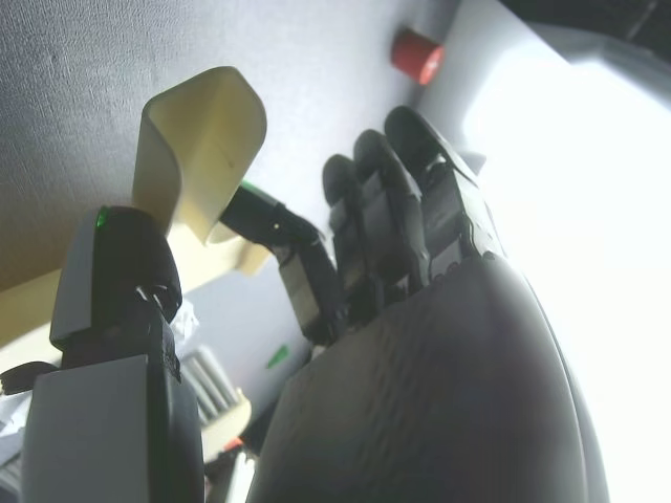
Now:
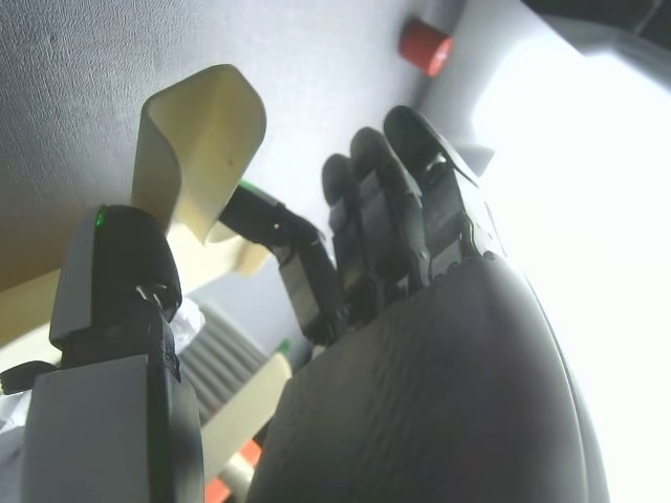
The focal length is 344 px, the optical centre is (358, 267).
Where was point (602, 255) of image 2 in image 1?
[594, 257]
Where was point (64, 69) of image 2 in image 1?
[65, 86]
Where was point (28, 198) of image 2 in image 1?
[31, 209]
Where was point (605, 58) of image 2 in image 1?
[592, 66]
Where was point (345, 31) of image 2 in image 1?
[337, 44]
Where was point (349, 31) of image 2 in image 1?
[341, 44]
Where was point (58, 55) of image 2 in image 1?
[59, 73]
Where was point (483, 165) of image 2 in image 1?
[477, 169]
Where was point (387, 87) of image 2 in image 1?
[380, 96]
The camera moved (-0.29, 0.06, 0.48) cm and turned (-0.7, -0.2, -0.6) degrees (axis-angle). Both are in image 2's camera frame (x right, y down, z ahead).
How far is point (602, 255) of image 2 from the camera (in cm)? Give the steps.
Same point in image 1: (594, 257)
Lens distortion: small
Corrected for the turn = (594, 257) rotated by (0.7, 0.2, 0.6) degrees = (596, 255)
Shift in x = 596 - 602 = -6 px, too small to triangulate
Estimated depth ≈ 35.0 cm
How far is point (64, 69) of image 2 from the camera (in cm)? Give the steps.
Same point in image 1: (65, 86)
Lens distortion: too large to triangulate
Estimated depth ≈ 10.9 cm
